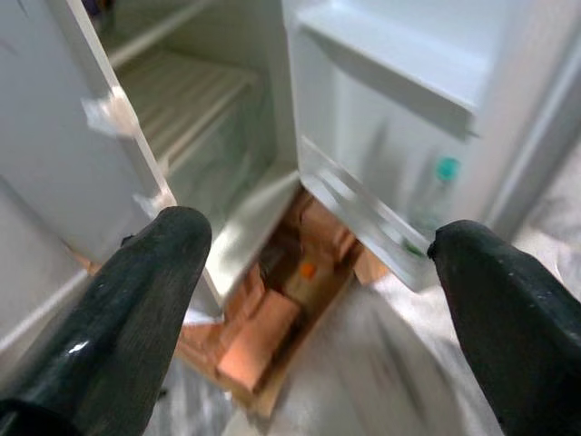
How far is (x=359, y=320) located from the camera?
870mm

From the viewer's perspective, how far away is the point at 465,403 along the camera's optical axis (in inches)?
29.68

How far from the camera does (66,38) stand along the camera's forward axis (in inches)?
11.70

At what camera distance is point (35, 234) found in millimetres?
792

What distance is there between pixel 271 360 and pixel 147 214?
467 millimetres

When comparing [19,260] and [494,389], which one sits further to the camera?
[19,260]

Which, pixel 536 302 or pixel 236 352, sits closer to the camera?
pixel 536 302

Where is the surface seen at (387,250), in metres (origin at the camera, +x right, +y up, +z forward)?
(0.142, -0.052, 0.539)

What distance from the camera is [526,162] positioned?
356 mm

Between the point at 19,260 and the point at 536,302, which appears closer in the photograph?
the point at 536,302

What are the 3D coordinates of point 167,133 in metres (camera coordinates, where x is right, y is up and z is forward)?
(-0.192, 0.126, 0.575)

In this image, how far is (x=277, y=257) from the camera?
97.0 centimetres

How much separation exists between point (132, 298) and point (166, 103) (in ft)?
2.07

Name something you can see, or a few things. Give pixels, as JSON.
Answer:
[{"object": "bottle", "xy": [437, 195]}]

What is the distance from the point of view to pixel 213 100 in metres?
0.62

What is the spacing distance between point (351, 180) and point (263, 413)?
0.50 m

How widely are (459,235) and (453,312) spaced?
0.02 m

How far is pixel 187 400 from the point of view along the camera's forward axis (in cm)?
80.0
